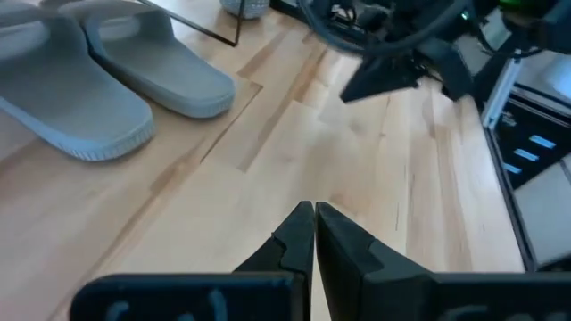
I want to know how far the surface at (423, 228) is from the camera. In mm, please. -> 320 mm
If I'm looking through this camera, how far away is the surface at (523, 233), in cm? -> 36.3 cm
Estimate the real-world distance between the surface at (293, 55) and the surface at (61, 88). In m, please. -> 0.342 m
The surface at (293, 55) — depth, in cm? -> 50.2 cm
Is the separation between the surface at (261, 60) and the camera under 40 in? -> yes
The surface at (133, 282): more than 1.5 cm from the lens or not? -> yes
